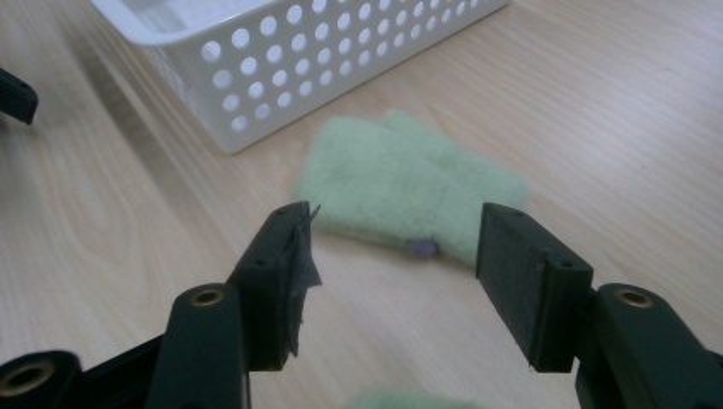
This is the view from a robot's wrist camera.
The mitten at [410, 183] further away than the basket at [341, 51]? No.
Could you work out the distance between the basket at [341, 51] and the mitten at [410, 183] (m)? Roughly 0.092 meters.
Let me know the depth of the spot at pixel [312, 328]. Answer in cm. Roughly 16.6 centimeters.
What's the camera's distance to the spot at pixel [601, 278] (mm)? Roughly 175 millimeters.
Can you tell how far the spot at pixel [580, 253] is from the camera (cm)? Roughly 18.3 centimeters.
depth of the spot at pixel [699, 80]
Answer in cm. Roughly 24.9 centimeters.
